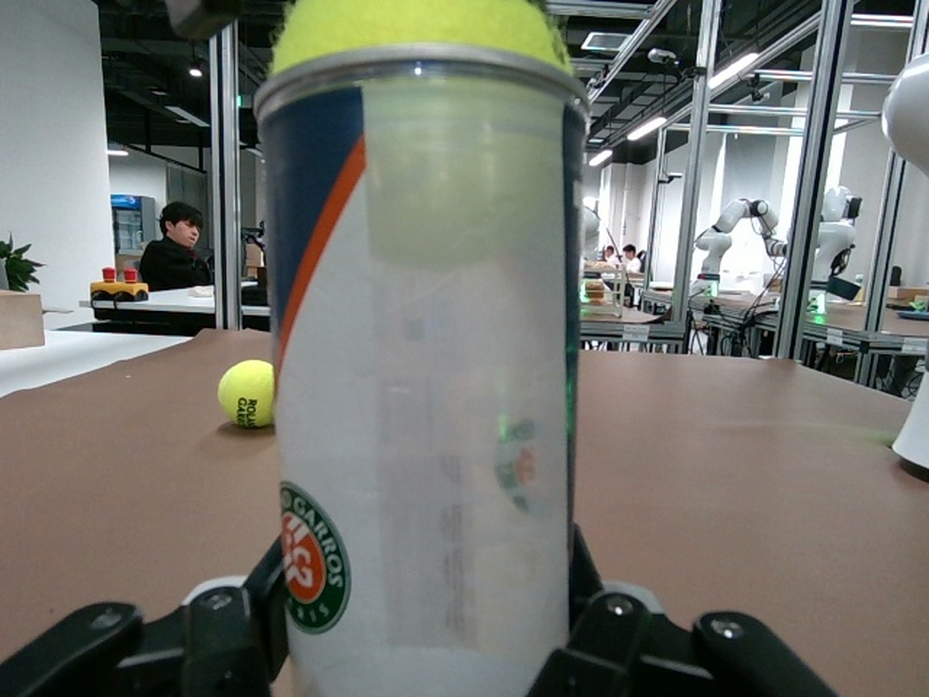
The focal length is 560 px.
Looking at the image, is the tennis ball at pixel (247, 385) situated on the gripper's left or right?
left
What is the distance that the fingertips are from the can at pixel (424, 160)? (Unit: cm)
11.8
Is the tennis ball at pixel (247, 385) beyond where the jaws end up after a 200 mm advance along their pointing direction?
yes
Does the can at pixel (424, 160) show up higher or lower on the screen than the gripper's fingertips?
higher
